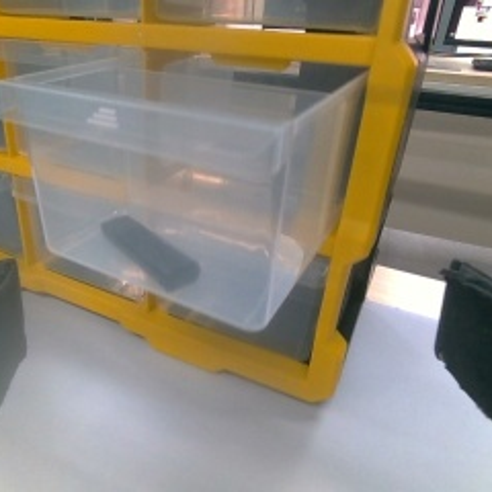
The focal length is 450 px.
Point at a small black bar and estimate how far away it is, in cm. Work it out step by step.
Position in the image: (150, 251)
Edges: (108, 221), (192, 284)
Span in the image = sqrt((192 - 108)^2 + (284 - 221)^2) = 105 px
Actual span ≈ 4.6 cm
Depth = focal length * actual span / span in the image = 450 * 4.6 / 105 = 19.7 cm
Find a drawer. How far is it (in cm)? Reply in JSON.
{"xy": [167, 193], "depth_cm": 17.5}
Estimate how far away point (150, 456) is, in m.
0.249
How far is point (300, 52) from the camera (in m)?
0.203
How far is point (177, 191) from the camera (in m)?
0.172
